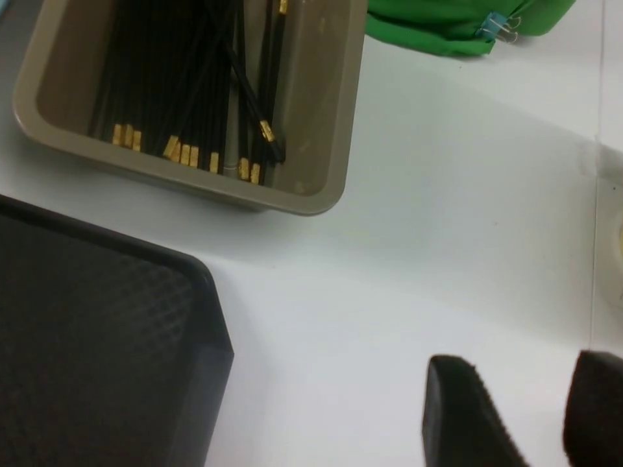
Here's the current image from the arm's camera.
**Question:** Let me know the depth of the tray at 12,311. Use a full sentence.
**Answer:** The z-distance from the camera to the tray at 12,311 is 41.1cm.

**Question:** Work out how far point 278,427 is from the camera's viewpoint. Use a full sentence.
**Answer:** Looking through the camera, point 278,427 is about 45.0cm away.

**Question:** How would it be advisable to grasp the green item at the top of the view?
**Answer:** Pinch a loose fold gently

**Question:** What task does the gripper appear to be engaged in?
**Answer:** Possibly sorting tabletop items

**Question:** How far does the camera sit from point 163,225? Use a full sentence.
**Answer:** The camera is separated from point 163,225 by 47.8cm.

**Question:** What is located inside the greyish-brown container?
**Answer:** Thin black sticks with gold-coloured ends are in the greyish-brown container.

